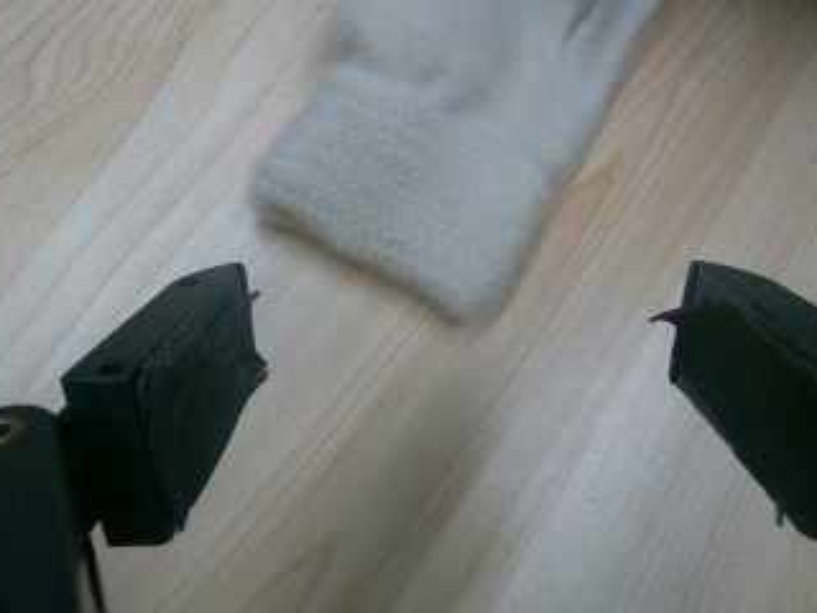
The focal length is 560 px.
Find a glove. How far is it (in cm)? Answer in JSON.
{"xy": [414, 169], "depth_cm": 16.0}
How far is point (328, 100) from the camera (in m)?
0.160
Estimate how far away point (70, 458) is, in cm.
6.7
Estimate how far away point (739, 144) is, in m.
0.198
